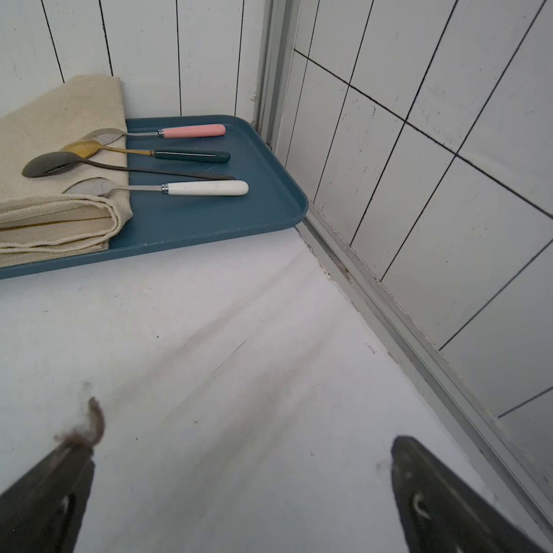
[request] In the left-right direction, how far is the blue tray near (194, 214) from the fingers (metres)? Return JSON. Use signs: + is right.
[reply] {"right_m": -0.053}
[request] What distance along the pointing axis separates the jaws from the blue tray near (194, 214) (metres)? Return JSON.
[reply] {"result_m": 0.235}
